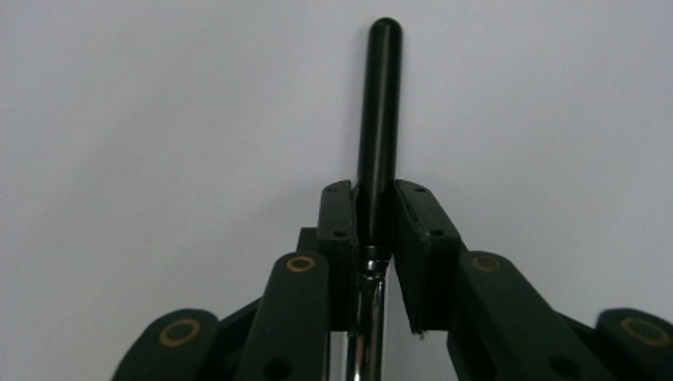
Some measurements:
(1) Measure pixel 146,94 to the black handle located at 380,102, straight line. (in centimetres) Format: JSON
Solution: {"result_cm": 8.2}
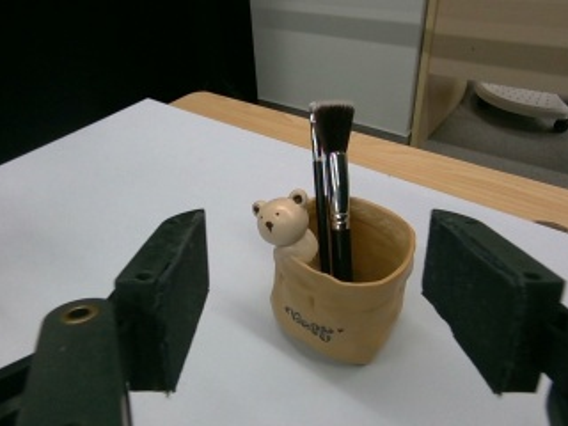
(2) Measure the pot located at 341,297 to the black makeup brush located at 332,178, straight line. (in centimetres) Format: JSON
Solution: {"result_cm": 7.3}
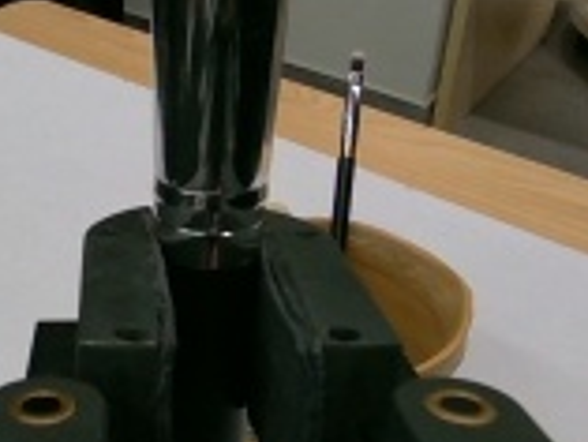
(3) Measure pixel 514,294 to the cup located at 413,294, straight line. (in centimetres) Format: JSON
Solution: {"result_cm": 11.5}
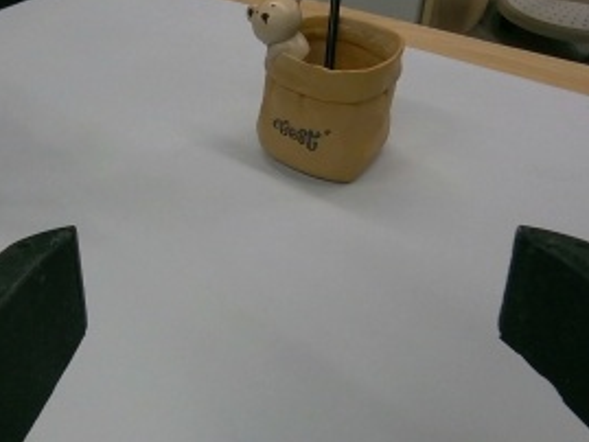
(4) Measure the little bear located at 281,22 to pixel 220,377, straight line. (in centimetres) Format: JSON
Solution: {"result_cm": 18.0}
